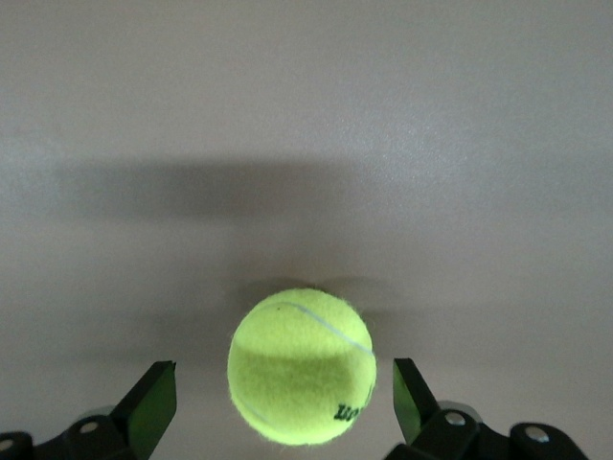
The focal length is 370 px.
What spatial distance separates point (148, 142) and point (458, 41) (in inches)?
6.29

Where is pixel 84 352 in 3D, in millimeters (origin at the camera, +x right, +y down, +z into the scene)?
(-125, 67, 205)

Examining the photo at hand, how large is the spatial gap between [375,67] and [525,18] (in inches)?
2.89

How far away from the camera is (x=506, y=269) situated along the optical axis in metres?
0.19

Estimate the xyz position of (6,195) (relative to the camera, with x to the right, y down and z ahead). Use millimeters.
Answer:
(-159, -19, 193)

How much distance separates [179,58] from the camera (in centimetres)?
18.1

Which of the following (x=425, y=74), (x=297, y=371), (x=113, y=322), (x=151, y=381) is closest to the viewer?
(x=151, y=381)

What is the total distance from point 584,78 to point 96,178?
248 mm

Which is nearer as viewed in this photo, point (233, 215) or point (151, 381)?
point (151, 381)

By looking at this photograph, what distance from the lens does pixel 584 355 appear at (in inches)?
7.79

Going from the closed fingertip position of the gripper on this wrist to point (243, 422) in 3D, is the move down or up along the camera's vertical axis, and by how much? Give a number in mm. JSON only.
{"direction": "down", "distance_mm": 48}

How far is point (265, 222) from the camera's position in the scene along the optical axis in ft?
0.63

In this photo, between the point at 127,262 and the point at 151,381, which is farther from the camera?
the point at 127,262

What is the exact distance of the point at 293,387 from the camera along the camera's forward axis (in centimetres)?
15.0

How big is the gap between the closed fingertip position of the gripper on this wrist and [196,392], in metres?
0.07

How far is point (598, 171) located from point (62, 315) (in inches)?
11.45

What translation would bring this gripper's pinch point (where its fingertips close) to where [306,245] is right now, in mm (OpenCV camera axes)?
(10, -52, 29)

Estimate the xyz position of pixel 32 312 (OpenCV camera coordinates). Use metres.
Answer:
(-0.153, 0.045, 0.202)

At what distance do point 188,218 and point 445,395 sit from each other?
0.17 meters

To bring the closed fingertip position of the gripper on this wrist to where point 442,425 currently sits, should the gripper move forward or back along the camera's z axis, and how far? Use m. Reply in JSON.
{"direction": "back", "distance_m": 0.062}

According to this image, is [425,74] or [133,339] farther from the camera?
[133,339]

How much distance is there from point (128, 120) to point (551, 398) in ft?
0.88

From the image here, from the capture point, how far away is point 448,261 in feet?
0.63

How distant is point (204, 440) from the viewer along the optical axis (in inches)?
8.31

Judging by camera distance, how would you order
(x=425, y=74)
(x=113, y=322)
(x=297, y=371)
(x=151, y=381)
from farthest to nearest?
(x=113, y=322)
(x=425, y=74)
(x=297, y=371)
(x=151, y=381)

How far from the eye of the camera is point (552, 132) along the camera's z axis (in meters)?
0.18

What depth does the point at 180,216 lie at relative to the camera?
0.19 m
